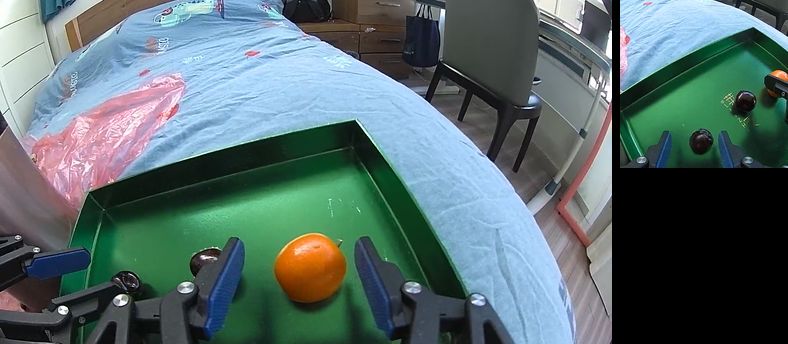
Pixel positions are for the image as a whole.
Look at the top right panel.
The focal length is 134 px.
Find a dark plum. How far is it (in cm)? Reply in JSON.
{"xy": [701, 143], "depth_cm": 13.6}
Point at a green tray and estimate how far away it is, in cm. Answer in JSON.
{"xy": [671, 75], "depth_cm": 20.0}
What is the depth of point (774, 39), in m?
0.253
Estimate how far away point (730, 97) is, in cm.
18.8
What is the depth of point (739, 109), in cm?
16.8
